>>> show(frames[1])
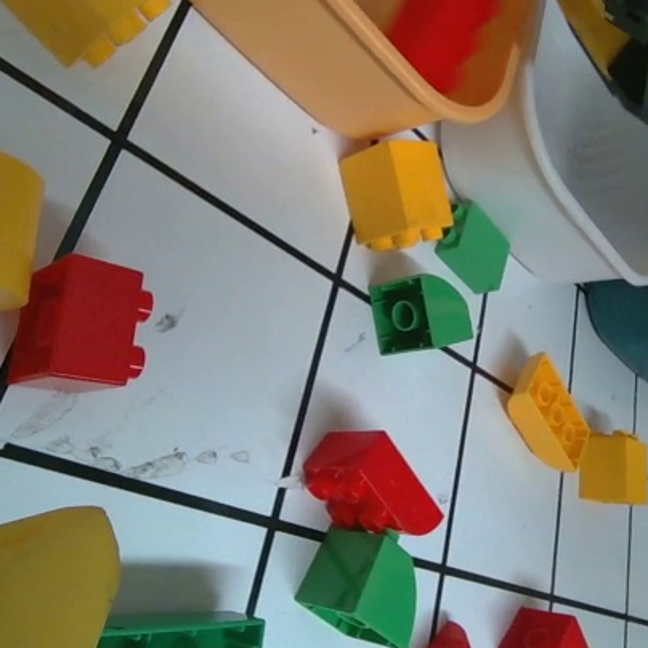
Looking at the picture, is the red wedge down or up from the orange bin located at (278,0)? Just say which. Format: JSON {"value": "down"}
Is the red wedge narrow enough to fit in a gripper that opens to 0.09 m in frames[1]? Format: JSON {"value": true}
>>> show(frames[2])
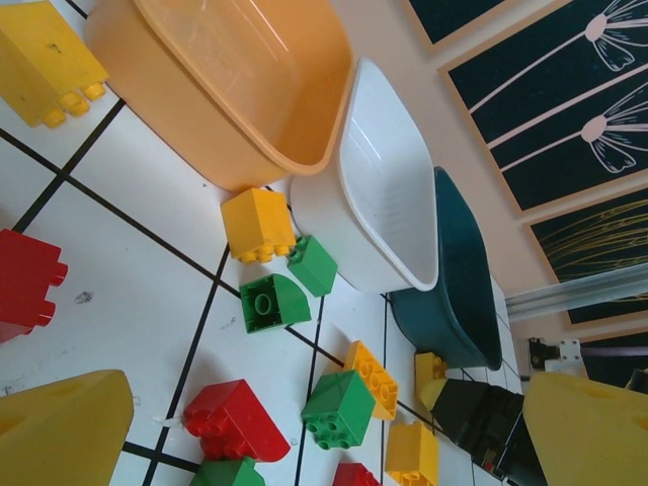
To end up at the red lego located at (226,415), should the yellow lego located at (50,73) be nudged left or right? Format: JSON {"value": "right"}
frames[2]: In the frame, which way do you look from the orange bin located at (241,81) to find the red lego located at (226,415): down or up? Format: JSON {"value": "down"}
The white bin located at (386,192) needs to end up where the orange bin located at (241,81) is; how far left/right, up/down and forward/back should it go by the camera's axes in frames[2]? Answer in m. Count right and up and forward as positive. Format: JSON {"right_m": -0.146, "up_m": 0.072, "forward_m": -0.160}
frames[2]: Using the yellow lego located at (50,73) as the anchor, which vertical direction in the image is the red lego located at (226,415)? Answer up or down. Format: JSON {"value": "down"}
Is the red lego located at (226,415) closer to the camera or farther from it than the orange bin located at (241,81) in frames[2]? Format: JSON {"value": "closer"}
